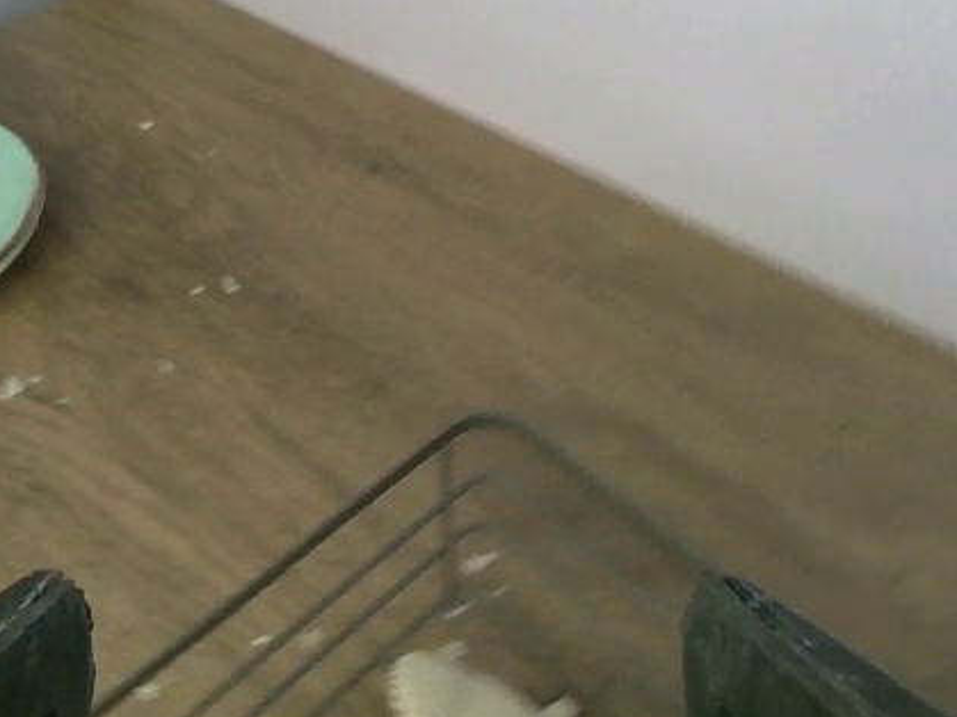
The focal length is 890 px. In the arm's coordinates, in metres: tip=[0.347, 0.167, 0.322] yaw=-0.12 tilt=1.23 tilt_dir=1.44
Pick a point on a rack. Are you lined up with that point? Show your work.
Rack: pixel (492, 556)
Where the gripper would land if lowered vertically: below the picture
Gap right in the picture ≈ 0.062 m
Gap up in the picture ≈ 0.178 m
Picture right, in the arm's axes = (cos(yaw), sin(yaw)) = (cos(-0.12), sin(-0.12)) = (0.993, -0.120)
Picture up, in the arm's axes = (-sin(yaw), cos(yaw)) = (0.120, 0.993)
Move = gap right × picture right + gap up × picture up = 0.062 × (0.993, -0.120) + 0.178 × (0.120, 0.993) = (0.083, 0.169) m
Goal = tip + move = (0.347, 0.167) + (0.083, 0.169) = (0.430, 0.336) m
Distance to move = √(0.083² + 0.169²) = 0.188 m
Lined up (within 0.02 m)? 0.188 ≥ 0.02, so no
